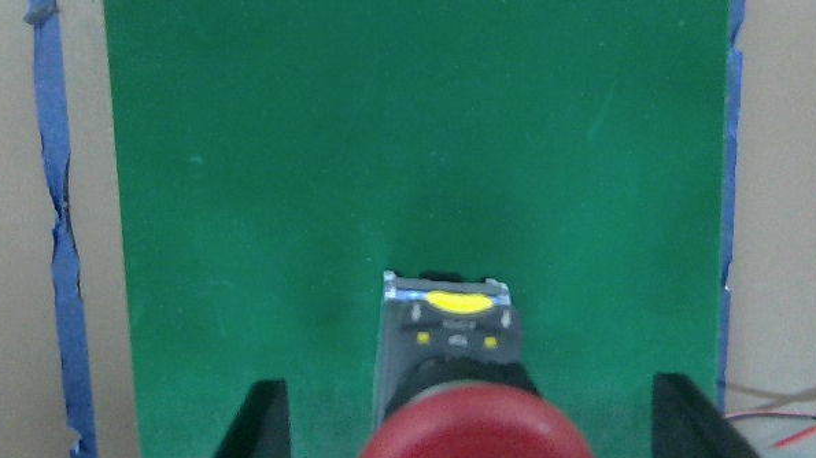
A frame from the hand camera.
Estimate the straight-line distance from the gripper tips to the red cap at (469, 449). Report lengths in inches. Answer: About 1.6 inches.
